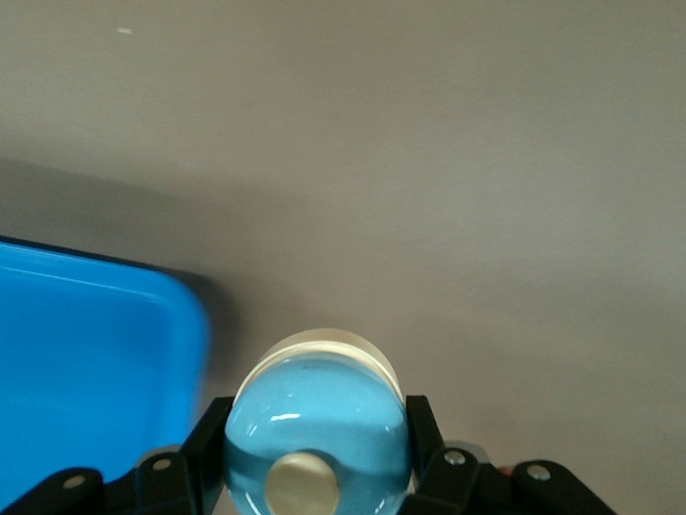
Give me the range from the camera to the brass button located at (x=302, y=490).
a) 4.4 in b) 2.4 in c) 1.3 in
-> a
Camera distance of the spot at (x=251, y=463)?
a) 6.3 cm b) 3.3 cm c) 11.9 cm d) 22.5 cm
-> c
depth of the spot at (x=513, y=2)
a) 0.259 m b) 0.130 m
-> a
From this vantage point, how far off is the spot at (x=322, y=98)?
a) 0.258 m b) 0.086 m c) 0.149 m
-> a
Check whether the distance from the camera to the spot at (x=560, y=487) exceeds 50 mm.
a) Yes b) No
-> a
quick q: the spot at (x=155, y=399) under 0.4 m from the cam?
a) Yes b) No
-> a
